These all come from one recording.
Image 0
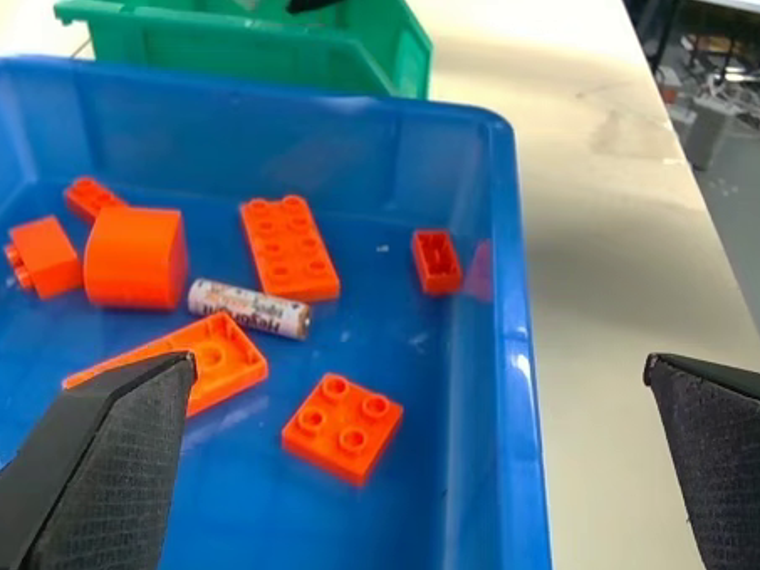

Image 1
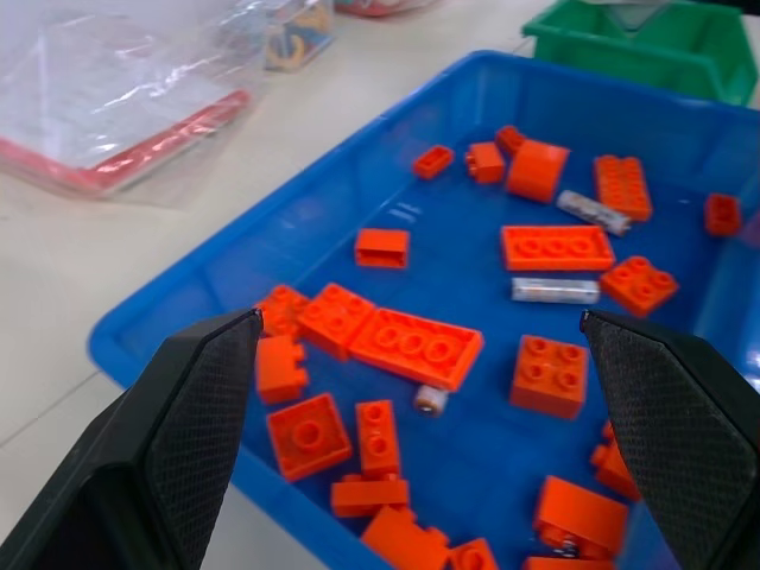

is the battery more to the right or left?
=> right
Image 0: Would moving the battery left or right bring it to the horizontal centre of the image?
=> right
